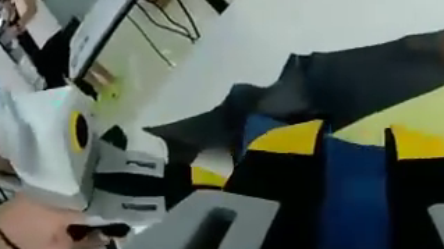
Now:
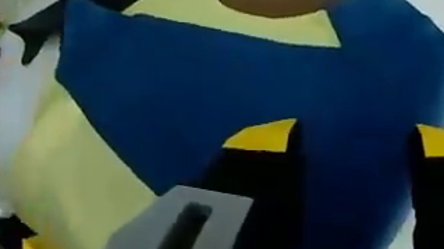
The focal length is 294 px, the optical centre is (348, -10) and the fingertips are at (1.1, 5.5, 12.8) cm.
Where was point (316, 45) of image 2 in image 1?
out of view
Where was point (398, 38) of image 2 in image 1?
out of view
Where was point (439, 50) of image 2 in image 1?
out of view
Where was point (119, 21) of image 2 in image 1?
[348, 152]
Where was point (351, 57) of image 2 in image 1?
out of view
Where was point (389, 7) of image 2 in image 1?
out of view
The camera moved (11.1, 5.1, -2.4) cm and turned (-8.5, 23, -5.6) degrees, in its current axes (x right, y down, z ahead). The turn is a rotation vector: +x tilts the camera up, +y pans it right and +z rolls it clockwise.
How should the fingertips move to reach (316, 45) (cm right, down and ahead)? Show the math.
Same point in image 1: out of view, so can't triangulate
Depth ~ 18.0 cm
Right of the camera = (x - centre x) * depth / focal length = (316 - 348) * 18.0 / 294 = -2.0 cm
Down from the camera = (y - centre y) * depth / focal length = (45 - (-10)) * 18.0 / 294 = 3.4 cm
Offset = (right, down, depth) - fingertips = (-2.0, 3.4, 18.0) - (1.1, 5.5, 12.8) = (-3.1, -2.1, 5.2) cm
Between the fingers? no
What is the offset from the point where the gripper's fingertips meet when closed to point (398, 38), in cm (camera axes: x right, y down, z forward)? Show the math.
Same point in image 1: out of view, so can't triangulate
Depth ~ 17.7 cm
Right of the camera = (x - centre x) * depth / focal length = (398 - 348) * 17.7 / 294 = 3.0 cm
Down from the camera = (y - centre y) * depth / focal length = (38 - (-10)) * 17.7 / 294 = 2.9 cm
Offset = (right, down, depth) - fingertips = (3.0, 2.9, 17.7) - (1.1, 5.5, 12.8) = (1.9, -2.6, 4.9) cm
Between the fingers? no
